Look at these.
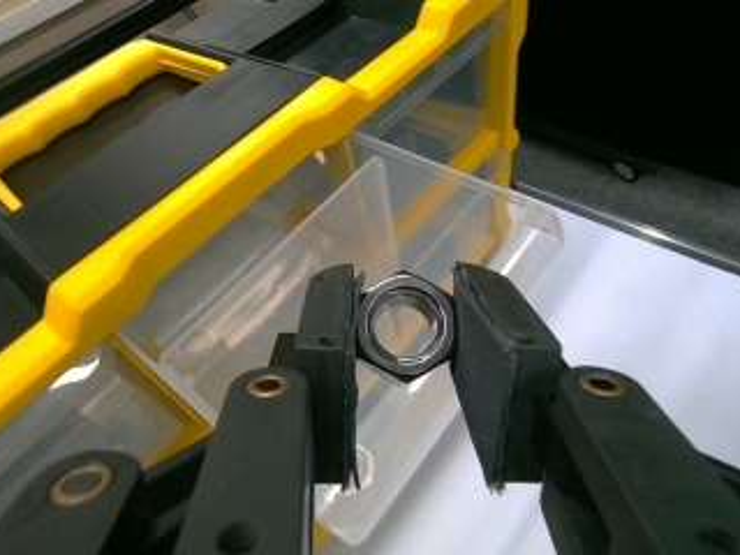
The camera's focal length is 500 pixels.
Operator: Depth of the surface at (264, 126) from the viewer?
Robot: 18 cm from the camera.
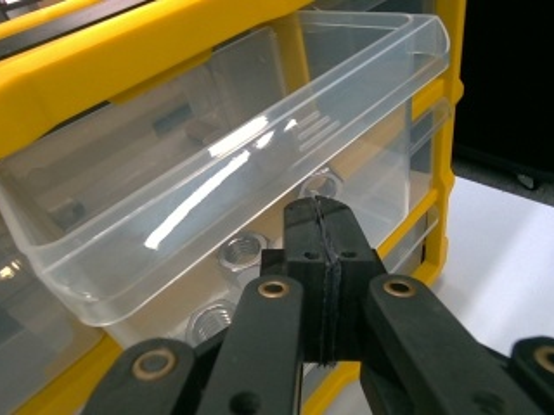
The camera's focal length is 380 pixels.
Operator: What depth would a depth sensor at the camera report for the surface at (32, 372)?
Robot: About 13 cm.
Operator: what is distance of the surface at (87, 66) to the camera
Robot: 10 cm, roughly.
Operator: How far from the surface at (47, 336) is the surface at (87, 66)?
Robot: About 9 cm apart.
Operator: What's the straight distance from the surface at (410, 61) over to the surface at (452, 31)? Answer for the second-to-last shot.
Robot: approx 3 cm
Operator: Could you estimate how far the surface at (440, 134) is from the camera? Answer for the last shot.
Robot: The camera is 27 cm from the surface at (440, 134).
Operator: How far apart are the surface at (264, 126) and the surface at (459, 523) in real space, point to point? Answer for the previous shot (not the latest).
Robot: roughly 33 cm
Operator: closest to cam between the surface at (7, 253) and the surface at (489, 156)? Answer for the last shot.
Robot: The surface at (7, 253), it seems.
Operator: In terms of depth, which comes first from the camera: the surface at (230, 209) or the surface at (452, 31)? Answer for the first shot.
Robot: the surface at (230, 209)
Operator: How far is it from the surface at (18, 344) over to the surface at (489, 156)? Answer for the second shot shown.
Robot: That's roughly 133 cm.
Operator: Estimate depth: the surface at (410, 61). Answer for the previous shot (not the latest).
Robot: It's about 21 cm away.
